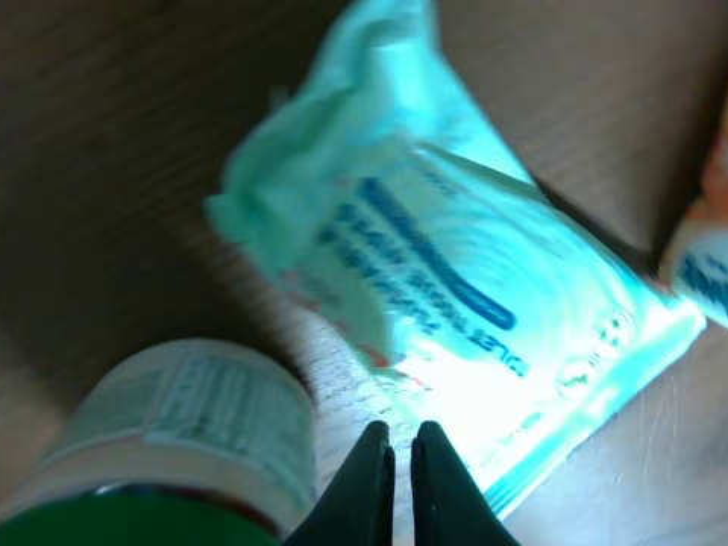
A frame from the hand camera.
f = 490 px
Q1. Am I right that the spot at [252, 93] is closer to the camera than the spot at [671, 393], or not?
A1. yep

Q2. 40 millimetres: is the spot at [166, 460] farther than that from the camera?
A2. yep

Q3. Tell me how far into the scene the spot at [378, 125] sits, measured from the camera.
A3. Roughly 105 millimetres.

